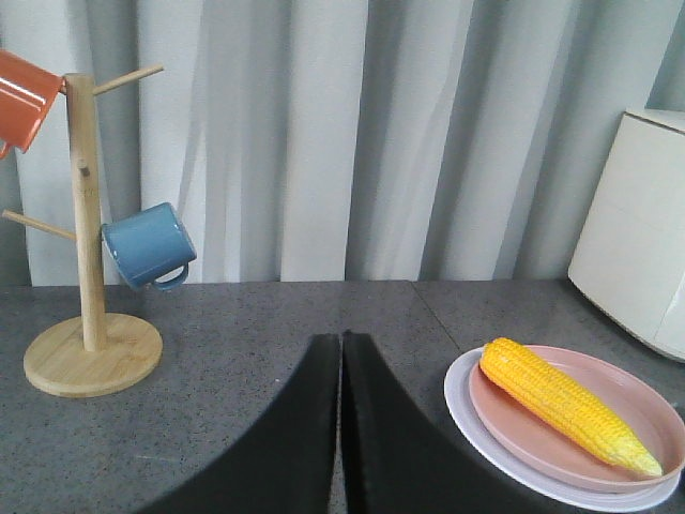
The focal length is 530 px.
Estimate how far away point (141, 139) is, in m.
0.632
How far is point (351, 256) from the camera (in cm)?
78.8
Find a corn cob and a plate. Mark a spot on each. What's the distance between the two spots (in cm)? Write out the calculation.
Corn cob: at (562, 402), depth ≈ 50.2 cm
Plate: at (524, 426), depth ≈ 51.8 cm
Difference in the image plane ≈ 4.1 cm
Depth difference = 51.8 - 50.2 = 1.6 cm
Distance = √(difference in the image plane² + depth difference²) = √(4.1² + 1.6²) = 4.4 cm
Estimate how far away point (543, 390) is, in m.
0.512
